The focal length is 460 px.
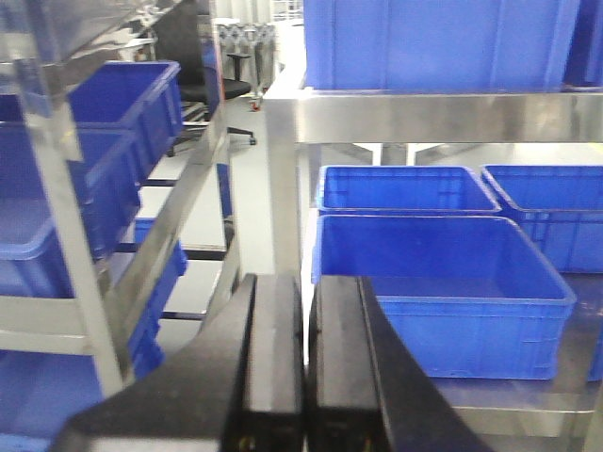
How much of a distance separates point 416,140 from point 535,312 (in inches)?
15.48

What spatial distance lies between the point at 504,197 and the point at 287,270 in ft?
2.230

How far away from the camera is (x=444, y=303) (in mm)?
754

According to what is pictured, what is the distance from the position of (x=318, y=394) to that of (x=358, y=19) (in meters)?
0.556

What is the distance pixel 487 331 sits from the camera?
2.530ft

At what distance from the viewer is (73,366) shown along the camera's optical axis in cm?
107.5

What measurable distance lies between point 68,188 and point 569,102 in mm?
619

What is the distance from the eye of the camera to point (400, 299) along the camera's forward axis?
0.752 metres

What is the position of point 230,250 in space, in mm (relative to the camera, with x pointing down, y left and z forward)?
(132, 170, 1335)

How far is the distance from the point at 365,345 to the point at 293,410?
1.8 centimetres

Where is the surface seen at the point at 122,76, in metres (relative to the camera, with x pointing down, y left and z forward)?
(-0.334, 0.433, 1.216)

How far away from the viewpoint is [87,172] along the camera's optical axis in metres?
0.819

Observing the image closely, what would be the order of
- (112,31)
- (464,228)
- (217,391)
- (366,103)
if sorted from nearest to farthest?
(217,391) < (366,103) < (112,31) < (464,228)

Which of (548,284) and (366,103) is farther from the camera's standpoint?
(548,284)

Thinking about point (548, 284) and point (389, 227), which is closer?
point (548, 284)

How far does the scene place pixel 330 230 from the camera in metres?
1.038

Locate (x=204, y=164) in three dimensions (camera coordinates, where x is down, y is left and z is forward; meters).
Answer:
(-0.095, 0.197, 1.084)

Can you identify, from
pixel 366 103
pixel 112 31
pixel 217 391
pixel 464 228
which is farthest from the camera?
pixel 464 228

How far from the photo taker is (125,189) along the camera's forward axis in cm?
88.5

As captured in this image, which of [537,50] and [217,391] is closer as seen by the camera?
[217,391]

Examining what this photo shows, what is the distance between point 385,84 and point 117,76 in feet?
2.846

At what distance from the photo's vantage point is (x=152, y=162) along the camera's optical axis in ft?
3.481

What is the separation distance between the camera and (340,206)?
1368 mm
